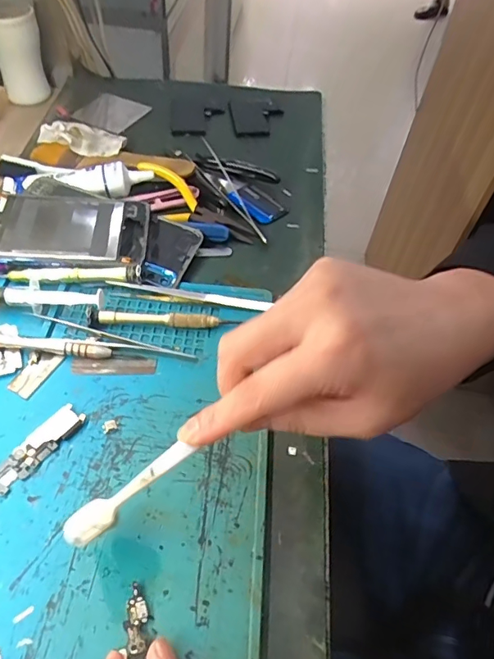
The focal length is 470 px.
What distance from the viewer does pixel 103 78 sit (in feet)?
1.924

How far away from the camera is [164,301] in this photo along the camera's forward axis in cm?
35.8

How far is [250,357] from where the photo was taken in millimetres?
223

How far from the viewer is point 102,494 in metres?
0.257

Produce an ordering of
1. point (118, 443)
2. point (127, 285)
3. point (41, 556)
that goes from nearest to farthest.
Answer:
1. point (41, 556)
2. point (118, 443)
3. point (127, 285)

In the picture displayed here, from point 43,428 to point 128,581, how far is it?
107mm

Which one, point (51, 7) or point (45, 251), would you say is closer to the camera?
point (45, 251)

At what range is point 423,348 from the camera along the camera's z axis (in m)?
0.211

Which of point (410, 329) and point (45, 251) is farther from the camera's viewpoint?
point (45, 251)

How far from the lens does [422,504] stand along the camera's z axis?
20.06 inches

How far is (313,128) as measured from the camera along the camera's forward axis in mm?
536

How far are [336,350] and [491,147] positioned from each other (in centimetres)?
80.9

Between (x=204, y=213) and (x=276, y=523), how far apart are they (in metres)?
0.271

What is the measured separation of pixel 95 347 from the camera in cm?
31.6

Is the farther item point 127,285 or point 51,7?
point 51,7

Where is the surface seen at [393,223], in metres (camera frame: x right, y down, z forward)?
(0.396, -0.284, 1.339)

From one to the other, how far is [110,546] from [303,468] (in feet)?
0.395

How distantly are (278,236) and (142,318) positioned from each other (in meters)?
0.151

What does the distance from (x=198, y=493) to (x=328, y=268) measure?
0.145 m

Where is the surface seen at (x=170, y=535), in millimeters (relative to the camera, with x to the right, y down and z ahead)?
(-42, 114, 246)

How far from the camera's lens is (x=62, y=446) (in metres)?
0.274

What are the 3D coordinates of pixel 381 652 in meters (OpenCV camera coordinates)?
(0.120, 0.288, 0.400)

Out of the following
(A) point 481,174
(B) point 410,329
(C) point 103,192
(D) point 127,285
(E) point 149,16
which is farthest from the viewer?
(E) point 149,16
